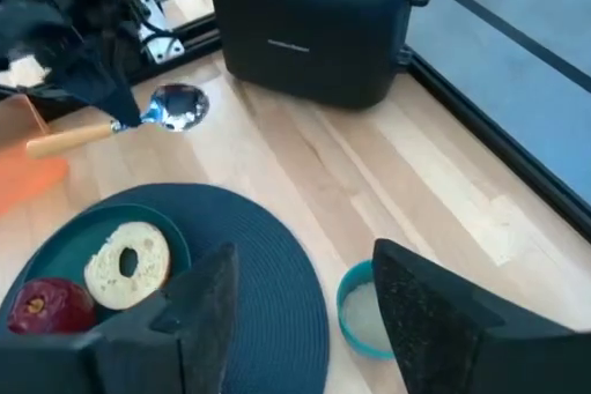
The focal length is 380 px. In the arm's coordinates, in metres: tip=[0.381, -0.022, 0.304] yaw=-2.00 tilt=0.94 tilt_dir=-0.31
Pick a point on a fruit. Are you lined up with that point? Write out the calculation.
Fruit: pixel (52, 310)
Where the gripper would land if lowered vertically: (326, 384)
Offset right in the image ≈ -0.251 m
Offset up in the image ≈ 0.057 m
Image right, in the arm's axes = (cos(yaw), sin(yaw)) = (cos(-2.00), sin(-2.00)) = (-0.416, -0.909)
Image up, in the arm's axes = (-sin(yaw), cos(yaw)) = (0.909, -0.416)
Move = offset right * image right + offset up * image up = -0.251 * (-0.416, -0.909) + 0.057 * (0.909, -0.416) = (0.156, 0.204) m
Target = tip + move = (0.381, -0.022) + (0.156, 0.204) = (0.537, 0.182) m
Distance to move = sqrt(0.156^2 + 0.204^2) = 0.257 m
Lined up (within 0.02 m)? 0.257 >= 0.02, so no
